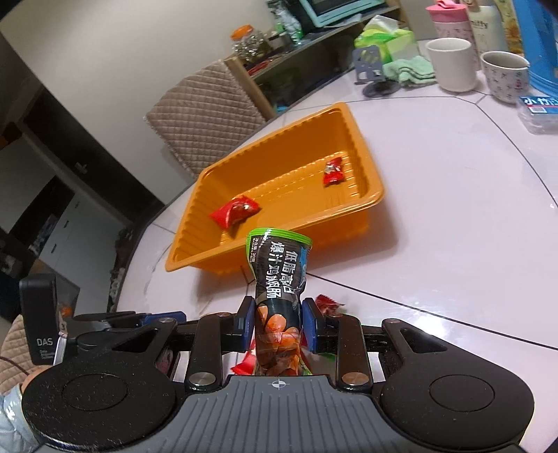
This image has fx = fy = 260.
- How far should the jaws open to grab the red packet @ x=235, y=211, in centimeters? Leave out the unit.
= 3.9
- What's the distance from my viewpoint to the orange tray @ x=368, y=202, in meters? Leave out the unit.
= 0.208
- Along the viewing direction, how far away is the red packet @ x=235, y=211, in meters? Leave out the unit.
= 0.381
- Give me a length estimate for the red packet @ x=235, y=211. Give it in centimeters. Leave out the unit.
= 6.6
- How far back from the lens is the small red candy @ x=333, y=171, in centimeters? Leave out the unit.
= 33.3
